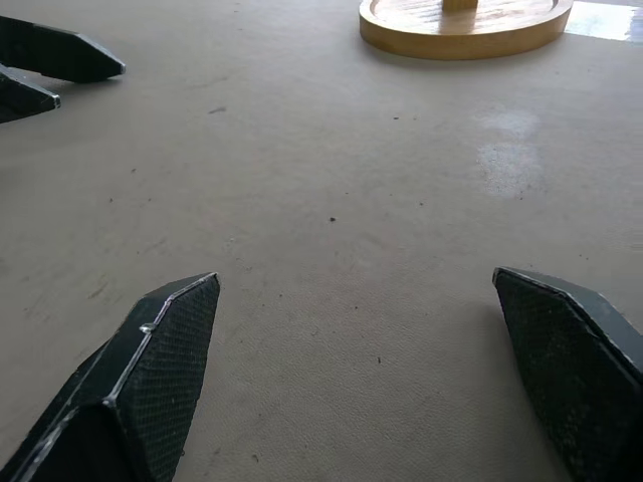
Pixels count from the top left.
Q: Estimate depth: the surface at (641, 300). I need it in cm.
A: 10.2 cm
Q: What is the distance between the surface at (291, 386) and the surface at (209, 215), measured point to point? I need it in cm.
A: 6.8 cm
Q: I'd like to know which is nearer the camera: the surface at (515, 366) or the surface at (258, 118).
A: The surface at (515, 366)
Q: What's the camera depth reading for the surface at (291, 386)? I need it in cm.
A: 9.4 cm
